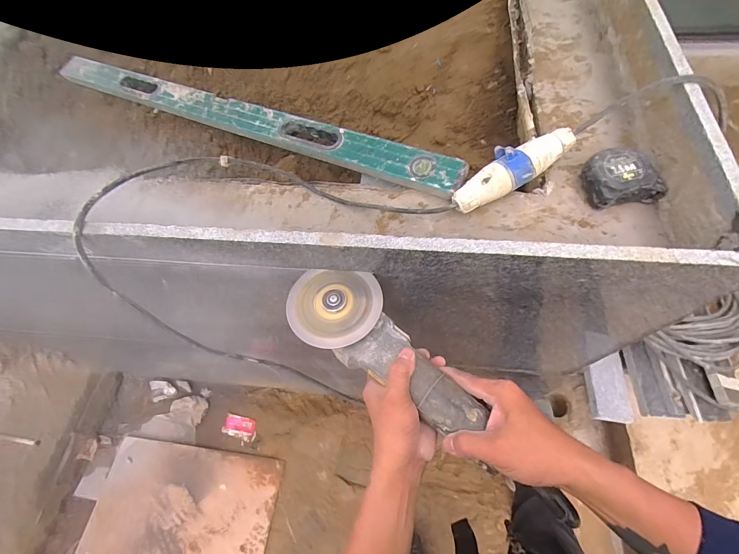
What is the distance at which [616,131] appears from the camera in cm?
54.7

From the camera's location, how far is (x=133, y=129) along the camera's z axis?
0.724 metres

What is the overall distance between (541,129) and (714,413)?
0.652 metres

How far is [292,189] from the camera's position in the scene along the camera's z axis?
1.837 feet

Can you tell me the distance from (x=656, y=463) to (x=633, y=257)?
130.9 centimetres

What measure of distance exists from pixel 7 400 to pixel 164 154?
99.9 cm

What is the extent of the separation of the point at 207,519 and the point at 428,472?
75.5 centimetres

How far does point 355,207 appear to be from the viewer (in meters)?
0.531

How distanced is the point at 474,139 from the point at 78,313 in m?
1.398

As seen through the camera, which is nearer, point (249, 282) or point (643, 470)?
point (249, 282)

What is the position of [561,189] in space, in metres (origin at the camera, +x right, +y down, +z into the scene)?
(0.282, -0.129, 0.503)

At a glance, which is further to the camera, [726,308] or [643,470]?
[643,470]

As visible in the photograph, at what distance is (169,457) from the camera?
1.333m

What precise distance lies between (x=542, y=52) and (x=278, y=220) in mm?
592

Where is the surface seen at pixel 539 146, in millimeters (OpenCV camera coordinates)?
(237, -182, 477)

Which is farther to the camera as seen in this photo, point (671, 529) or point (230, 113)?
point (230, 113)

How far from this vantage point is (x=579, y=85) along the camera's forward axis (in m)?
0.602

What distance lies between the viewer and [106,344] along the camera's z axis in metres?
1.405

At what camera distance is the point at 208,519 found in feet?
4.029

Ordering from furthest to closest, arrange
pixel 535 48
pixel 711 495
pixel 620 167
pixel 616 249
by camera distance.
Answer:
pixel 711 495
pixel 535 48
pixel 620 167
pixel 616 249

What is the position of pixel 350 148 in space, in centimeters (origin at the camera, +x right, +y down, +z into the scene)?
(-2.9, -21.0, 56.8)

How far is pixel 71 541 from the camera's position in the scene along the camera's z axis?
1289mm

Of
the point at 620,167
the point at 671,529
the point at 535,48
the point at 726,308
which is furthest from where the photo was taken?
the point at 726,308
